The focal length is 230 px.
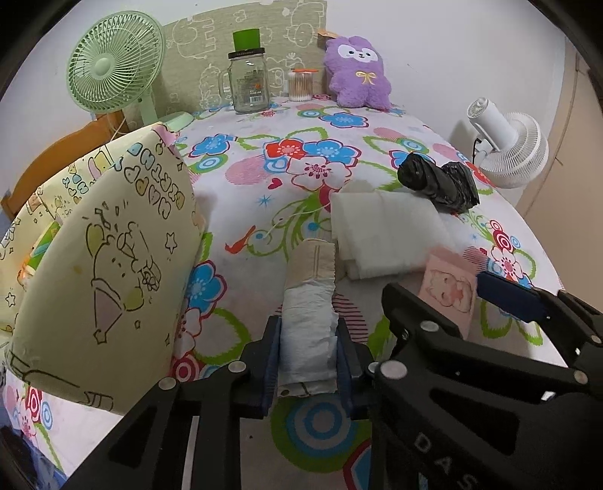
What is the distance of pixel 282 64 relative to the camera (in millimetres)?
407

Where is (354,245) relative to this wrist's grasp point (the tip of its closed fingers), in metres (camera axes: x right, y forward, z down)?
(0.032, 0.014, -0.046)

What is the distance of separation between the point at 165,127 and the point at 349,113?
0.37 m

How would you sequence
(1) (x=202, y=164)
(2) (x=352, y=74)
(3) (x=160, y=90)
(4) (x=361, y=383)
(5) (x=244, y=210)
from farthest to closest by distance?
(3) (x=160, y=90), (2) (x=352, y=74), (1) (x=202, y=164), (5) (x=244, y=210), (4) (x=361, y=383)

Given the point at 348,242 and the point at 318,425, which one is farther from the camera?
the point at 348,242

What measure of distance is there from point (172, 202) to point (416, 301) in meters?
0.14

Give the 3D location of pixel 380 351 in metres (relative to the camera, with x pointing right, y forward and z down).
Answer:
(0.043, 0.118, 0.049)

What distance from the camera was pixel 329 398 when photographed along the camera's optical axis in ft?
0.34

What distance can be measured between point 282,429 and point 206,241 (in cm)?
14.4

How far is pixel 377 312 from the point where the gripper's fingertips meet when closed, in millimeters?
45

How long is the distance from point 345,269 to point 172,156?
135 mm

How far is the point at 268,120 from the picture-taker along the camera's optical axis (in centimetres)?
34.5

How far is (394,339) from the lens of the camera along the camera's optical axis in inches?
4.80

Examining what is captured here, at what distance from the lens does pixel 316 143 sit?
273 millimetres

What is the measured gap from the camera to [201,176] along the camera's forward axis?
23.5 centimetres

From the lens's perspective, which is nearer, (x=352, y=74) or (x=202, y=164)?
(x=202, y=164)

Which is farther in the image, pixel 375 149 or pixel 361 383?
pixel 375 149

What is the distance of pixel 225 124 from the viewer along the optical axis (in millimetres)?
353

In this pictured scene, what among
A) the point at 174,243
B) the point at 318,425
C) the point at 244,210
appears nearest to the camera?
the point at 318,425

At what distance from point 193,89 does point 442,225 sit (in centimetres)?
61.9

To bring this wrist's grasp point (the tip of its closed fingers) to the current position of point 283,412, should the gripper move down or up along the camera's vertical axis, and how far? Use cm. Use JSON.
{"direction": "down", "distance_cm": 4.1}

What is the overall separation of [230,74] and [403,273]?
455mm

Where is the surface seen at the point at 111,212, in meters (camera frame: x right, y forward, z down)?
(-0.079, 0.069, -0.021)

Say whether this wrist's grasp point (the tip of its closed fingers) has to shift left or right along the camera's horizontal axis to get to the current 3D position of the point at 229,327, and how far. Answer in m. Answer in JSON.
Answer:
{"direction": "left", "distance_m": 0.044}

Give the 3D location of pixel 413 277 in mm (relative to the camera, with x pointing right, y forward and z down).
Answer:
(75, 146, 10)

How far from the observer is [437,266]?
133 mm

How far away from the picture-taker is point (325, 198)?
7.83 inches
